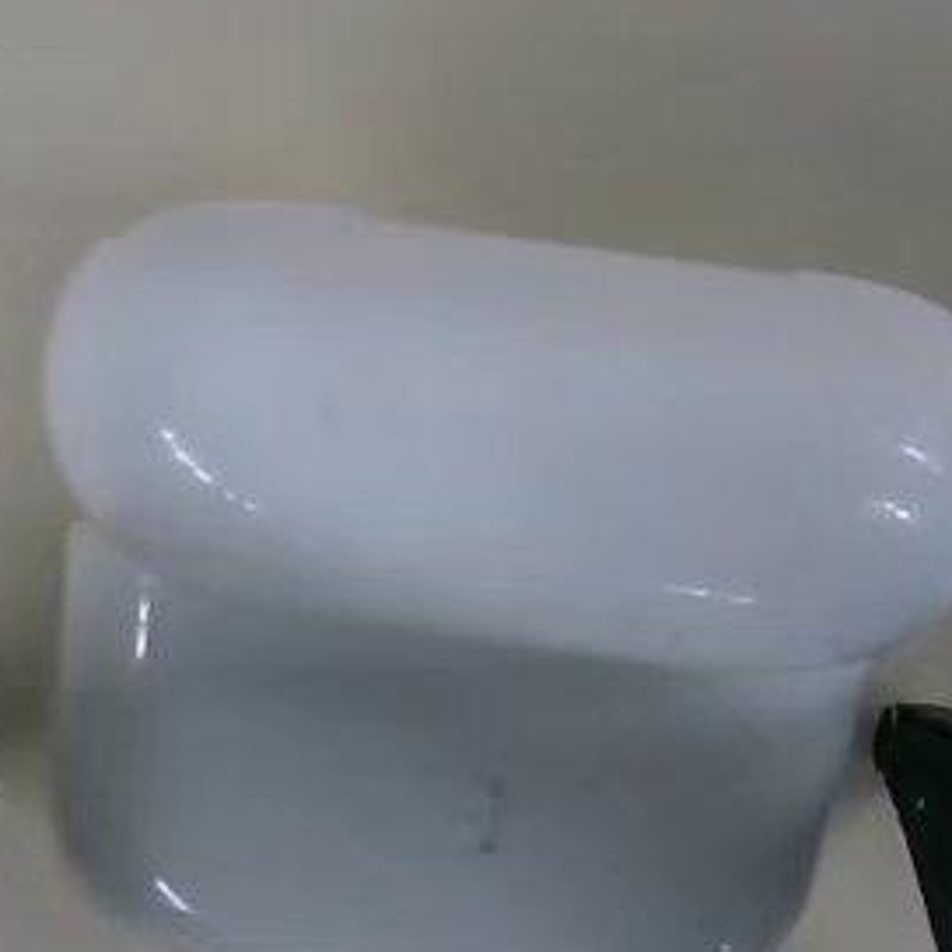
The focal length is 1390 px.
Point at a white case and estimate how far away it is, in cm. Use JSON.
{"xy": [498, 614], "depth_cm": 7.3}
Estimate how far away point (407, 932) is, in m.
0.088
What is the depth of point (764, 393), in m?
0.069
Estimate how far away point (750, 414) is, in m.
0.069
